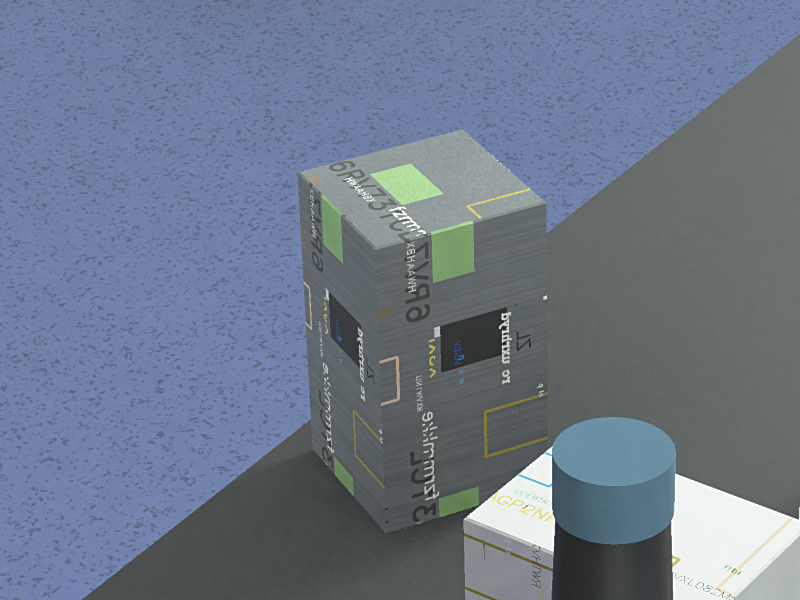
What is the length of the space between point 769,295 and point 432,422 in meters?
0.237

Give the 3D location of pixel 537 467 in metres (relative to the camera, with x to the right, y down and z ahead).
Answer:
(0.045, 0.055, 0.966)

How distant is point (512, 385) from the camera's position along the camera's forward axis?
1.198m

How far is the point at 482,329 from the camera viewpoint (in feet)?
3.862

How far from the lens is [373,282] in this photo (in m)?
1.145

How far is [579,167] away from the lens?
321.8cm

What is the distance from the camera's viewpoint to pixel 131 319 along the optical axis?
297.1 centimetres

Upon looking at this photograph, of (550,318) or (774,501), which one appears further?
(550,318)

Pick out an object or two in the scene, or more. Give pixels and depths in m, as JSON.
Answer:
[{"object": "box", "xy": [424, 326], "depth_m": 1.163}]

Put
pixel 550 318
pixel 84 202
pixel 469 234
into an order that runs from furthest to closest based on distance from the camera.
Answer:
pixel 84 202, pixel 550 318, pixel 469 234

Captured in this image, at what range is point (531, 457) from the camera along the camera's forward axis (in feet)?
4.004

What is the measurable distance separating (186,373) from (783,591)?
197.6 cm

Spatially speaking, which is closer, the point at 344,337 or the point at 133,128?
the point at 344,337

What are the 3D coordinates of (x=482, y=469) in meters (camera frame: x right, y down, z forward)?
(0.034, 0.070, 1.211)

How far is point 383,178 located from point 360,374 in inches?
3.12

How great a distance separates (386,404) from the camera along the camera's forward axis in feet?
3.847

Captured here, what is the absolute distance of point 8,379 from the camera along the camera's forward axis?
2.881 metres

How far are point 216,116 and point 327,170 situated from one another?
2171 mm
